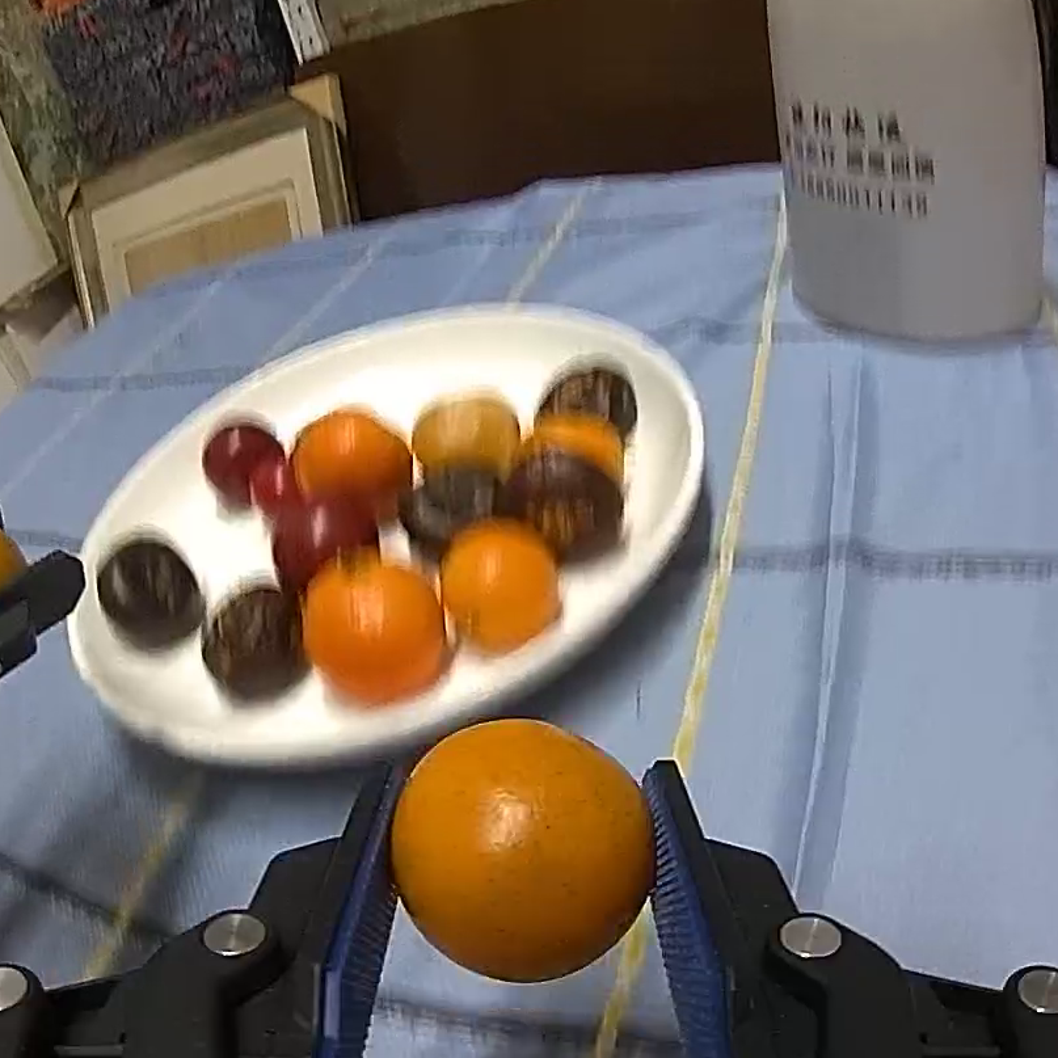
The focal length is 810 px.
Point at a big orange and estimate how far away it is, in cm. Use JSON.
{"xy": [523, 831], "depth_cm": 9.7}
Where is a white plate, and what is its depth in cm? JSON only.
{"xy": [509, 352], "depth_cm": 37.6}
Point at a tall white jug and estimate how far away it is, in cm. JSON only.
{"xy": [910, 104], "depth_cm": 27.1}
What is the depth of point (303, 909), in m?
0.08
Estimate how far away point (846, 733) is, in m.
0.22
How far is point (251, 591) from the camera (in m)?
0.26
